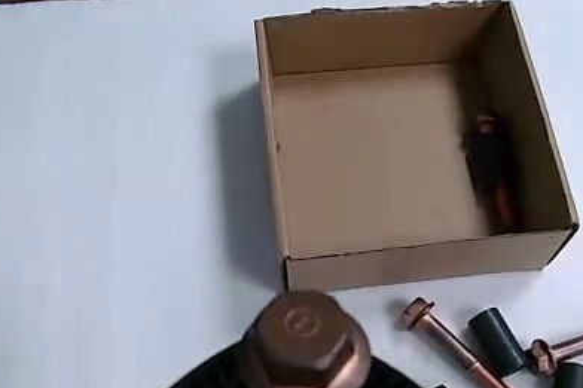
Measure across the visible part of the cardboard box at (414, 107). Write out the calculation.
Real size ≈ 15.7 cm
Edge pixels: (405, 8), (432, 278)
Size in pixels = √((432 - 405)² + (278 - 8)²) = 271 px
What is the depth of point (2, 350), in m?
0.337
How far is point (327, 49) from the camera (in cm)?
39.7
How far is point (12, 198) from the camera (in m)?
0.369
